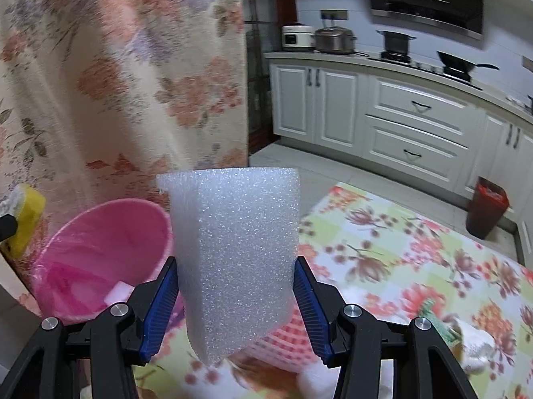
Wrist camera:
What does the white foam block at (235, 220) measure across (centimeters)?
I'd put it at 5.3 centimeters.
Depth estimate for the white foam block at (235, 220), please. I need it in centimeters.
The white foam block at (235, 220) sits about 9.4 centimeters away.
